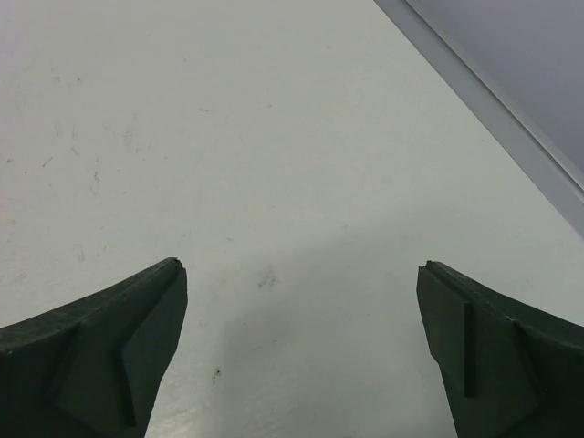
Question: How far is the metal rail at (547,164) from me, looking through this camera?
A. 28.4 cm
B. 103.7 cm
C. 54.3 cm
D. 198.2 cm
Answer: A

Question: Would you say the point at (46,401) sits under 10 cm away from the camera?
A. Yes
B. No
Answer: A

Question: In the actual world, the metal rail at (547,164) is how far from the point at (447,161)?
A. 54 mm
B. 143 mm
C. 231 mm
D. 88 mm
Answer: D

